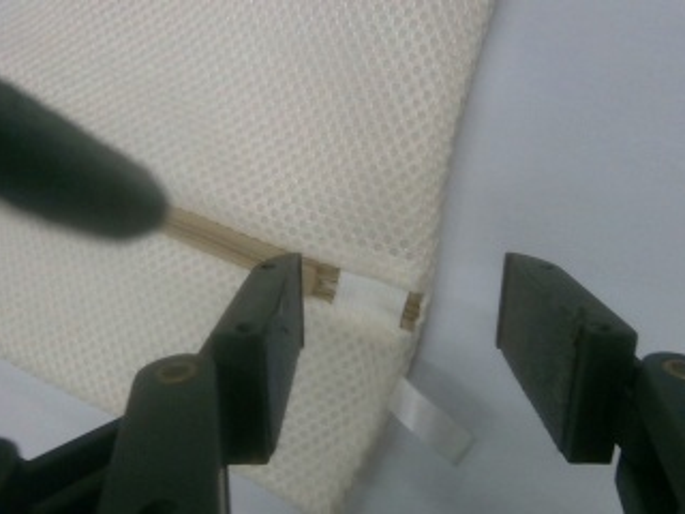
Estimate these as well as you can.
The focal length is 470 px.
**How far does point x=442, y=485 lie from the point of view of this shot?**
About 16.2 cm

**depth check: point x=223, y=80 vs point x=594, y=91, which is farther**
Point x=223, y=80

**Locate the white tag and estimate the distance from the camera (cm).**
x=433, y=422, 16.0 cm

